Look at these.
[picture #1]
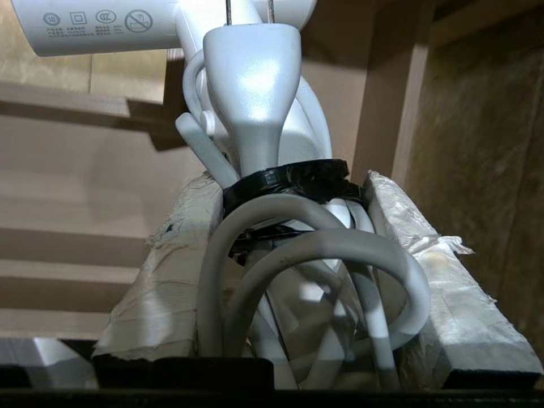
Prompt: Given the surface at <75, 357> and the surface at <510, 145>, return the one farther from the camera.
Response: the surface at <75, 357>

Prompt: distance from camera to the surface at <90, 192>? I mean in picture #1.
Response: 484 mm

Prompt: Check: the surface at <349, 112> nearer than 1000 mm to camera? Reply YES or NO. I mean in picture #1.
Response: YES

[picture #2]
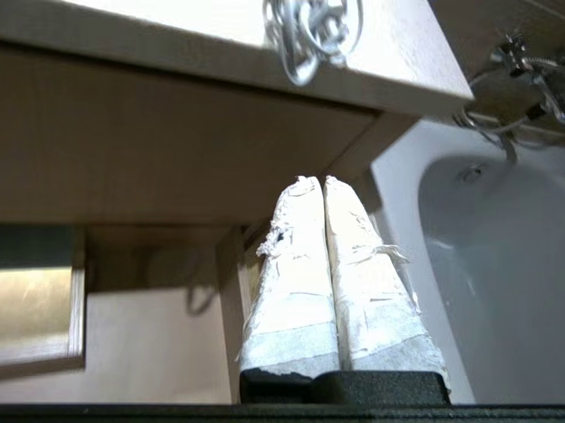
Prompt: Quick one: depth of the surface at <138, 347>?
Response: 666 mm

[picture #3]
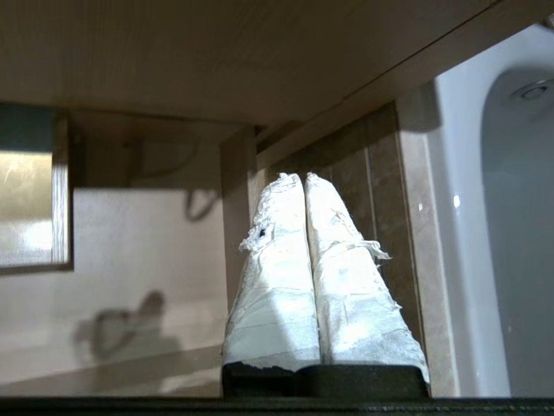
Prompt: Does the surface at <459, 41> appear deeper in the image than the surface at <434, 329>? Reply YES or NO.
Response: NO

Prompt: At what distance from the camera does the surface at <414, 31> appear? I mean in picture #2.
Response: 343 mm

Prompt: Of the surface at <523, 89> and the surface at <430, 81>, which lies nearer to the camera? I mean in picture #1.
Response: the surface at <523, 89>

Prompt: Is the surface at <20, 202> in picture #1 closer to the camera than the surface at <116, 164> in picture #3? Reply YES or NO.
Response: YES

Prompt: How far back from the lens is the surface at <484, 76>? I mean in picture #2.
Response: 778 mm

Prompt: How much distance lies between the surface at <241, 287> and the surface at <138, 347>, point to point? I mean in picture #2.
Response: 208 mm

